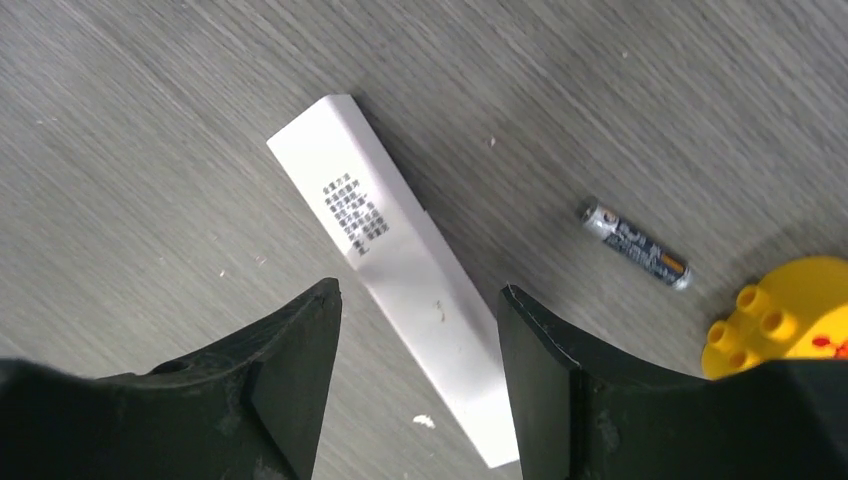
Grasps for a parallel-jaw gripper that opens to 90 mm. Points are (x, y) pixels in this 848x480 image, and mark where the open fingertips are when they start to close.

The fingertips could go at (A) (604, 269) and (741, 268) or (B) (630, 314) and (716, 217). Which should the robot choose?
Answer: B

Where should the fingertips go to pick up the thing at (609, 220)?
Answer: [[604, 277], [669, 210]]

